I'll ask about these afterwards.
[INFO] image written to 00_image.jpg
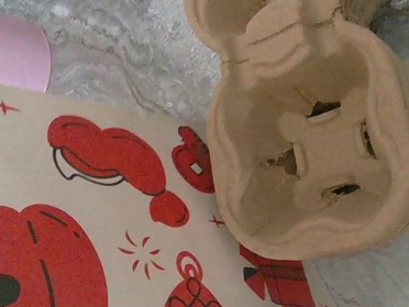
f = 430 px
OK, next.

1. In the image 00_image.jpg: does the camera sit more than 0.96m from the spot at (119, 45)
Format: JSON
{"answer": false}
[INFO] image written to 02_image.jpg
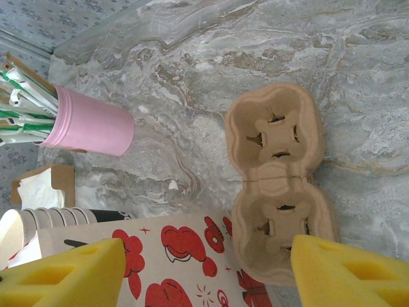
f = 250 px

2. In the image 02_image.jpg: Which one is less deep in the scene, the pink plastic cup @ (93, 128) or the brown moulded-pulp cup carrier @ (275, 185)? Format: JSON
{"answer": "brown moulded-pulp cup carrier"}
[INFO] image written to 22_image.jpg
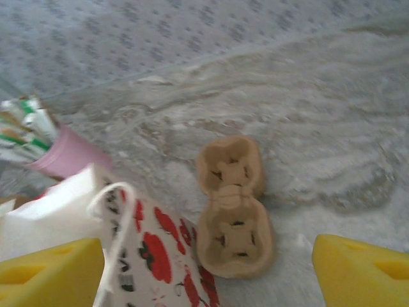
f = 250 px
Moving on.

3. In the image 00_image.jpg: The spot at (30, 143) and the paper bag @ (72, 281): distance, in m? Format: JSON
{"answer_m": 0.059}
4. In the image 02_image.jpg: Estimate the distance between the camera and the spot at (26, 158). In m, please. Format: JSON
{"answer_m": 0.768}
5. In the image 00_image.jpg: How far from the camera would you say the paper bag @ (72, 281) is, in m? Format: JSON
{"answer_m": 0.154}
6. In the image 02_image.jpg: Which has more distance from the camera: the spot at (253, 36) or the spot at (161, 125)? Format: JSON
{"answer": "spot at (161, 125)"}
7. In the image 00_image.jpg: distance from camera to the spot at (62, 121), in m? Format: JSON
{"answer_m": 0.198}
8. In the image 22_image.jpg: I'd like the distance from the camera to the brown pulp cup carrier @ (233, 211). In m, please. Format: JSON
{"answer_m": 0.374}
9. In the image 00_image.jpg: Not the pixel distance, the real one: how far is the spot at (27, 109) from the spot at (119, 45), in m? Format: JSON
{"answer_m": 0.246}
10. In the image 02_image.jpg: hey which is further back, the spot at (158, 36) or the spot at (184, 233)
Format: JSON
{"answer": "spot at (158, 36)"}
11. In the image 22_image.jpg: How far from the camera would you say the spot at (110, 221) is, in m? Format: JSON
{"answer_m": 0.223}
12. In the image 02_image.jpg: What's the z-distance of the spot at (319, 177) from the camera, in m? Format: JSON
{"answer_m": 0.319}
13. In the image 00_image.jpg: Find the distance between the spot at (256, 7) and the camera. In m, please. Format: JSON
{"answer_m": 0.265}
